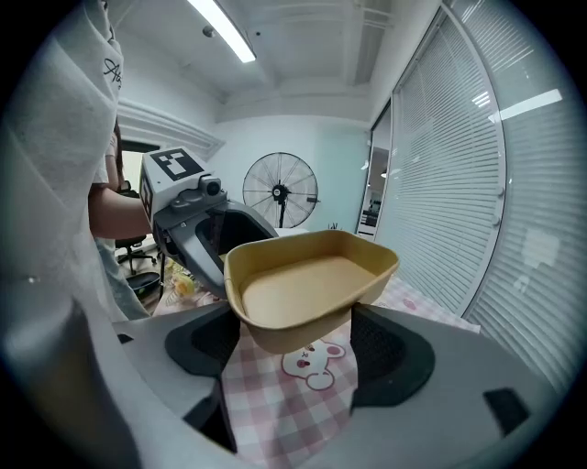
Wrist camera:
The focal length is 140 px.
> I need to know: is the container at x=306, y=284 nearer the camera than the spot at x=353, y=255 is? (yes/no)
Yes.
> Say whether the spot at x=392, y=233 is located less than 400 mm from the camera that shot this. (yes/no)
No.
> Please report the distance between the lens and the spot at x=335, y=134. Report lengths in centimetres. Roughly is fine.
193 cm.
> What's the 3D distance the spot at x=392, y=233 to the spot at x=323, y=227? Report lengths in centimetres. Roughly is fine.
137 cm.
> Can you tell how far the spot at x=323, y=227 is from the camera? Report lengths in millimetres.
2328 mm.
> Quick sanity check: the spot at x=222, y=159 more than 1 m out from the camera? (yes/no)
Yes.
